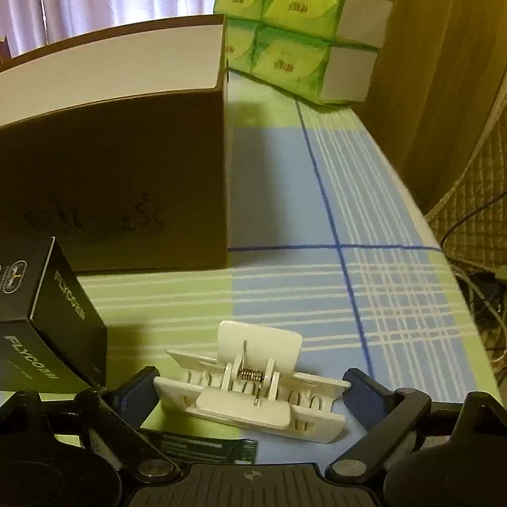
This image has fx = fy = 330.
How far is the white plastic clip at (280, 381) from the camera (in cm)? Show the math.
Real span ≈ 7.0 cm
Edge pixels: (175, 360), (340, 394)
Span in the image = √((340 - 175)² + (394 - 360)²) = 168 px
Distance from the camera = focal length × real span / span in the image = 330 × 7.0 / 168 = 13.8 cm
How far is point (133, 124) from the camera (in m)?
0.12
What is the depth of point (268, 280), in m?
0.21
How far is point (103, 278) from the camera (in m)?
0.21
